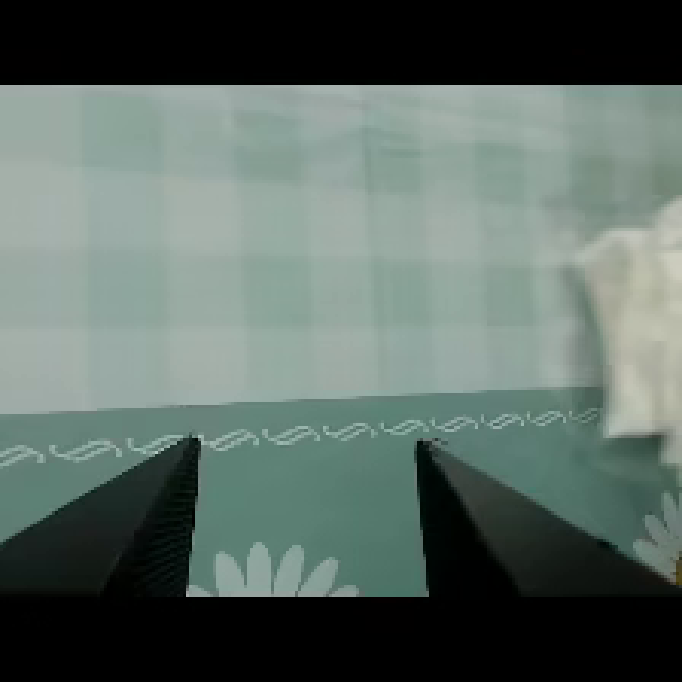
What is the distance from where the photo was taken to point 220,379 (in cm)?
36.8

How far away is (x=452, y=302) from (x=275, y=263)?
113 millimetres

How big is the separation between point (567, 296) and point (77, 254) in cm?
30.3

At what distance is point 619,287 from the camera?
19.39 inches

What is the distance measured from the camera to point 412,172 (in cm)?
43.1

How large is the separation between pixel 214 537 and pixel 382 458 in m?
0.102

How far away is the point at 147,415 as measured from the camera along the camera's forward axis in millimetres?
350

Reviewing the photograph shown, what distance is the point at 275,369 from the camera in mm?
381

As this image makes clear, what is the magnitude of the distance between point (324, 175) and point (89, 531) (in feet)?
1.128

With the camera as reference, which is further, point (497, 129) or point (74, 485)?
point (497, 129)

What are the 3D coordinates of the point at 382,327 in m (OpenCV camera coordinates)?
(0.036, -0.014, 0.411)

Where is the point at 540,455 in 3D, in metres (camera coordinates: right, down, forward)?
(0.137, 0.063, 0.449)

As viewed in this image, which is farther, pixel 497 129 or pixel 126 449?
pixel 497 129

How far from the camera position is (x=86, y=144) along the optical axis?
352 mm

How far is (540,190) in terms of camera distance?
472mm

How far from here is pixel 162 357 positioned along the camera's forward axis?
356mm

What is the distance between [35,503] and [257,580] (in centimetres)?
11.3

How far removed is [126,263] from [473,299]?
8.09 inches

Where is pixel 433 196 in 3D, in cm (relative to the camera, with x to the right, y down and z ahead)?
(6.9, -9.3, 43.6)

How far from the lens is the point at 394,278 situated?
41.8 centimetres
